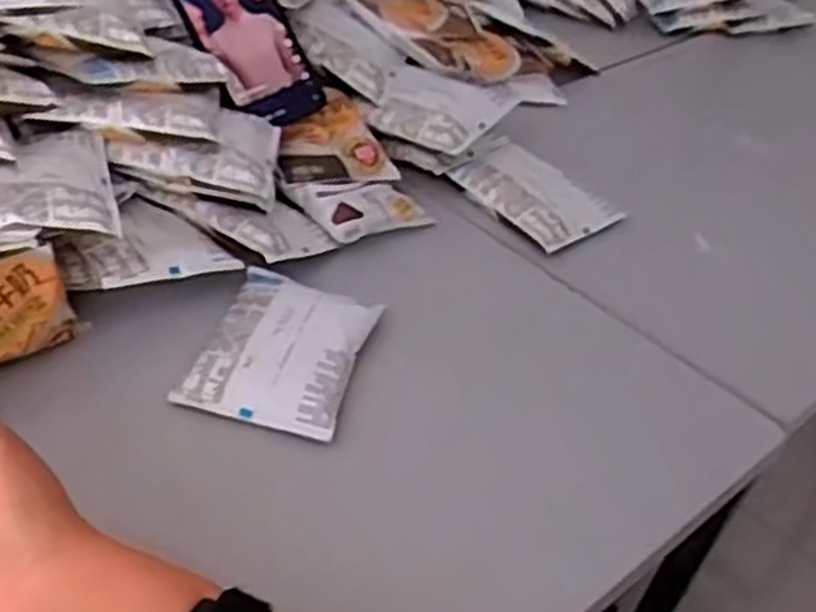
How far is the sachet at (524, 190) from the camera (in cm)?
73.6
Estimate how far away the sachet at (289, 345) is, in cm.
57.2
